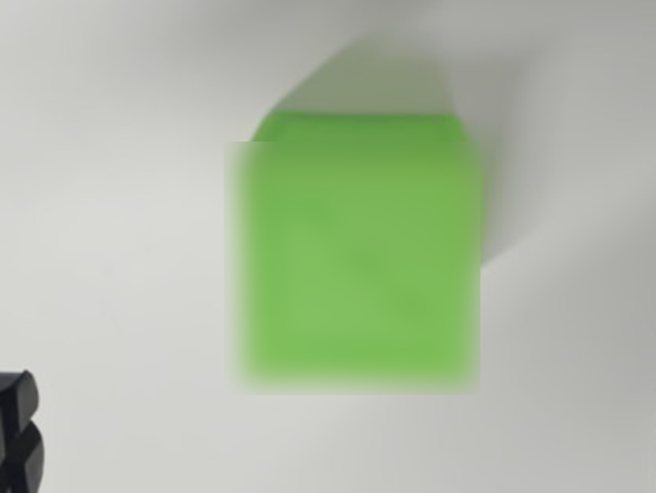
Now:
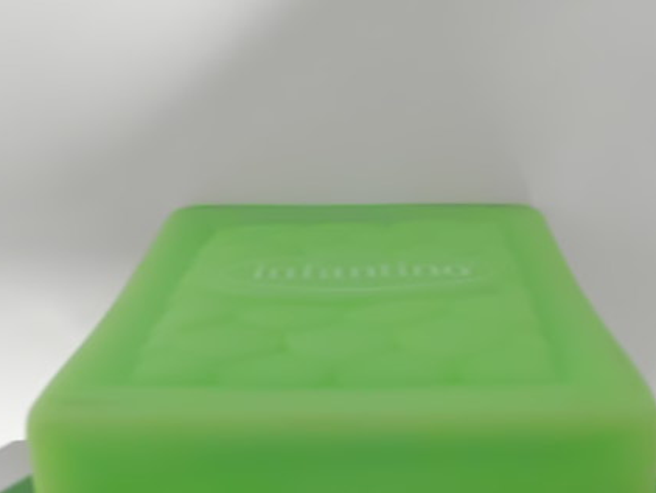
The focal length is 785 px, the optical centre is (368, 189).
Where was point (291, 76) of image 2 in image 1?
[325, 42]
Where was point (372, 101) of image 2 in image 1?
[366, 56]
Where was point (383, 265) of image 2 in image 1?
[370, 134]
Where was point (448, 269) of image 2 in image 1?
[401, 136]
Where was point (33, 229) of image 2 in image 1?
[185, 121]
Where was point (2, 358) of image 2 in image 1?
[163, 193]
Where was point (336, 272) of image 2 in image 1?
[347, 136]
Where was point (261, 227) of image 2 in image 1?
[308, 119]
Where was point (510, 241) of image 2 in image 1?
[434, 127]
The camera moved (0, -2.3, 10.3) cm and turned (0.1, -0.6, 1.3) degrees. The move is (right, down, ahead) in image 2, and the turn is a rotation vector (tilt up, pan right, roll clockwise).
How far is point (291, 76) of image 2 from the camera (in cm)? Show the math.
Same point in image 1: (325, 42)
Lens distortion: small
Corrected for the turn = (325, 42) rotated by (-0.1, 0.6, -1.3) degrees = (330, 44)
Parallax in x = 330 - 291 = 39 px
Pixels from centre = 330 - 368 = -38 px
Depth = (focal length × move right - pixels from centre × move ahead) / parallax = (785 × 0 - (-38) × 10.3) / 39 = (0 - (-391.4)) / 39 = 391.4 / 39 = 10.0 cm
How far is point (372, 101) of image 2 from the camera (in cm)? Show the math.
Same point in image 1: (366, 56)
Lens distortion: small
Corrected for the turn = (366, 56) rotated by (-0.1, 0.6, -1.3) degrees = (371, 57)
Parallax in y = 57 - 101 = -44 px
Pixels from centre = 57 - 189 = -132 px
Depth = (focal length × move down - pixels from centre × move ahead) / parallax = (785 × (-2.3) - (-132) × 10.3) / (-44) = (-1805.5 - (-1359.6)) / (-44) = -445.9 / (-44) = 10.1 cm
